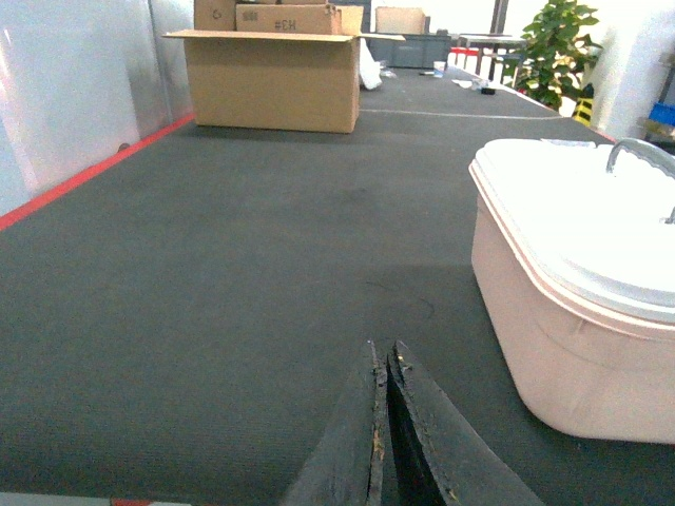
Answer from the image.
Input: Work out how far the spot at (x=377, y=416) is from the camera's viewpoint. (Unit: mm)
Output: The spot at (x=377, y=416) sits 74 mm from the camera.
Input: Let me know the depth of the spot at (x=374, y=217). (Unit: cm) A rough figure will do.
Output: Relative to the camera, the spot at (x=374, y=217) sits at a depth of 71 cm.
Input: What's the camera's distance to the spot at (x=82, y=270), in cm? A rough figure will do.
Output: From the lens, the spot at (x=82, y=270) is about 55 cm away.
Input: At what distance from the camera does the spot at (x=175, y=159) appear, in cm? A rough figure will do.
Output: Along the camera's viewing axis, the spot at (x=175, y=159) is 96 cm out.
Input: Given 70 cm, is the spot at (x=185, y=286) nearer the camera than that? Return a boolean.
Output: True
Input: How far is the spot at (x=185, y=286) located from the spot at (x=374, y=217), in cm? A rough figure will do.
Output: As the crow flies, the spot at (x=185, y=286) to the spot at (x=374, y=217) is 33 cm.
